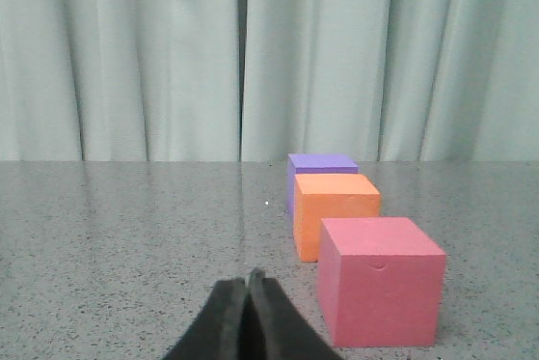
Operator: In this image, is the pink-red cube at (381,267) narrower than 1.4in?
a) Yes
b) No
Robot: b
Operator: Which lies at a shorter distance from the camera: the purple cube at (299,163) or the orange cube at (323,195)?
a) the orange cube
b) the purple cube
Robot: a
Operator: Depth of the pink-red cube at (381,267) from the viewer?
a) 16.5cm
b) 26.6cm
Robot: b
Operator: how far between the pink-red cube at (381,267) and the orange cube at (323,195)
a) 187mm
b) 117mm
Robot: b
